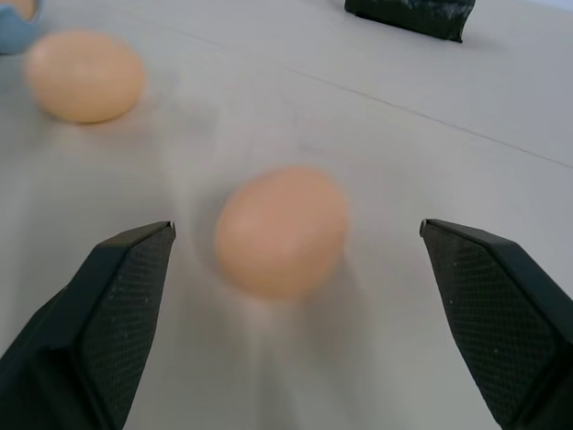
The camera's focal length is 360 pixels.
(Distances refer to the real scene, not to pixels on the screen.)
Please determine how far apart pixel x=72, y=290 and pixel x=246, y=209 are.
Just about 2.7 inches.
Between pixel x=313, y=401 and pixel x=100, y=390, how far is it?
Roughly 2.6 inches in a straight line.
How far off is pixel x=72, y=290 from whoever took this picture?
The depth is 2.4 inches.
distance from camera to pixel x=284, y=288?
4.9 inches from the camera.
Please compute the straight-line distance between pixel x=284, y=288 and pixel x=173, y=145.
About 3.9 inches, straight-line.
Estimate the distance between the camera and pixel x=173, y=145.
I'd say 7.2 inches.
